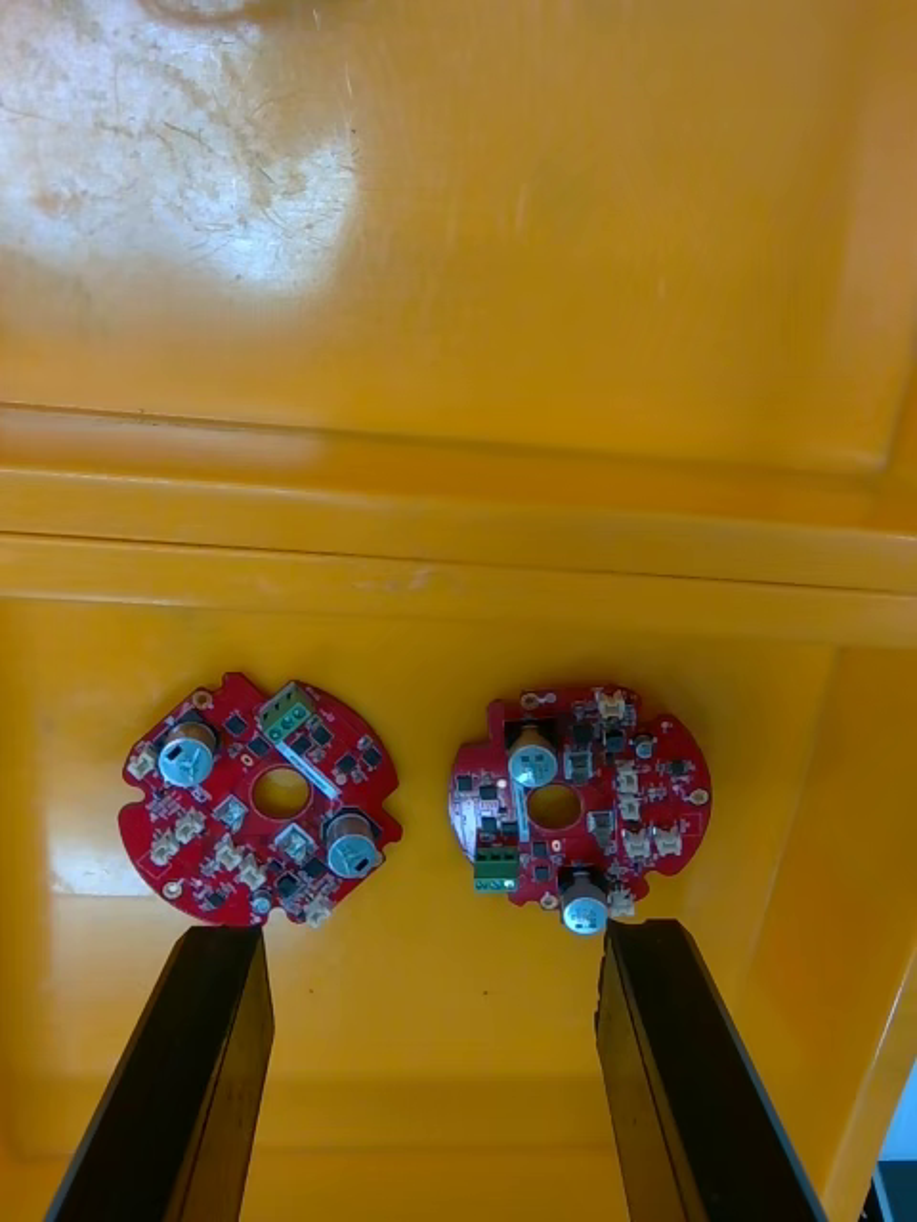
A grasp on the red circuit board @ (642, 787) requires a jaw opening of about 9.1cm.
